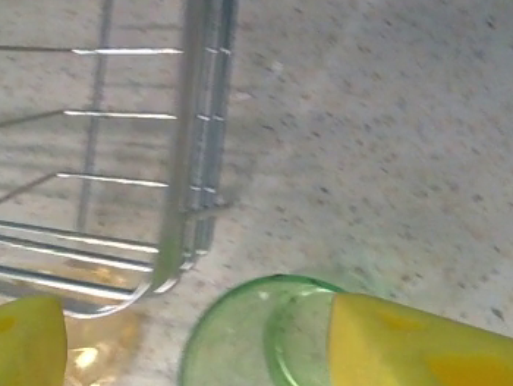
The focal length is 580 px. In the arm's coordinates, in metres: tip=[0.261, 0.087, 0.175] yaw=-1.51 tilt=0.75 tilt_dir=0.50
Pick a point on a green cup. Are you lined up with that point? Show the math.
Green cup: pixel (263, 376)
Where the gripper would land if it went straight down: (337, 265)
Error right in the picture ≈ -0.033 m
Error up in the picture ≈ -0.045 m
Picture right, in the arm's axes = (cos(yaw), sin(yaw)) = (cos(-1.51), sin(-1.51)) = (0.061, -0.998)
Picture up, in the arm's axes = (-sin(yaw), cos(yaw)) = (0.998, 0.061)
Move = error right · picture right + error up · picture up = -0.033 · (0.061, -0.998) + (-0.045) · (0.998, 0.061) = (-0.047, 0.030) m
Target = tip + move = (0.261, 0.087) + (-0.047, 0.030) = (0.214, 0.117) m
Distance to move = √((-0.047)² + 0.030²) = 0.056 m
Lined up (within 0.02 m)? 0.056 ≥ 0.02, so no
